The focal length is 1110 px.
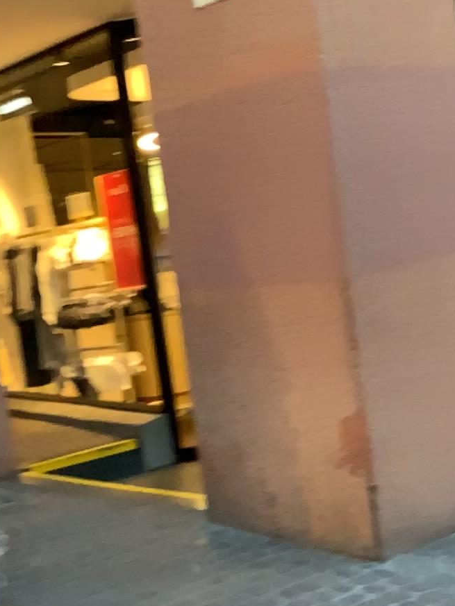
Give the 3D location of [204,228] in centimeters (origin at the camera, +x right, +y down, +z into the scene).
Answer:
(-9, -30, 450)

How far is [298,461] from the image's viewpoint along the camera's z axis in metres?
4.25

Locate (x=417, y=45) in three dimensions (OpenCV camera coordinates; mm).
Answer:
(776, -1042, 4615)

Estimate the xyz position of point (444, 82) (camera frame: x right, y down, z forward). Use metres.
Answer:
(0.90, -0.91, 4.68)

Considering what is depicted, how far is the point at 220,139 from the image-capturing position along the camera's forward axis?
4.38 m

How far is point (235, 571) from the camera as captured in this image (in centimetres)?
412

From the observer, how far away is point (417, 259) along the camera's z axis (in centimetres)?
453

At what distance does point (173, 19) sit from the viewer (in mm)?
4473

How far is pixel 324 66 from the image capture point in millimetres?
4228

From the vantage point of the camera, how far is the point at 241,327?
442 centimetres

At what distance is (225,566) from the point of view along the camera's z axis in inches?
165

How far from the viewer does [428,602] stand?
361 cm
